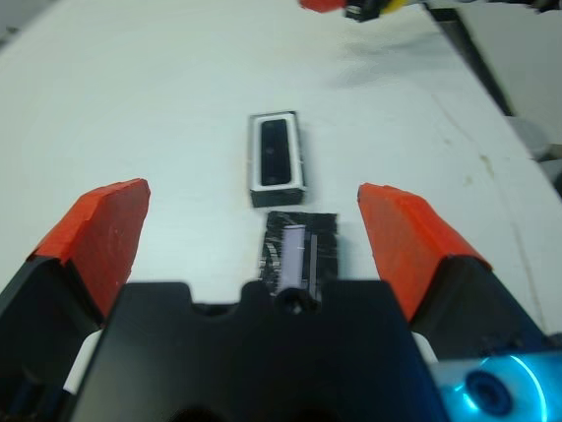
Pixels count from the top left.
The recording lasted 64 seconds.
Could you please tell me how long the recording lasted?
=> The recording lasted 64 seconds.
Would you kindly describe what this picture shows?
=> A gripper with orange-red fingers faces two small, dark, box-like objects on a white surface.
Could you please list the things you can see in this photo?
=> Two small box-like objects, a white table, gripper fingers
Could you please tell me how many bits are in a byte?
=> Eight bits
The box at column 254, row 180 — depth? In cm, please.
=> 27.7
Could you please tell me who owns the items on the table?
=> Sorry, the photo can't show that.
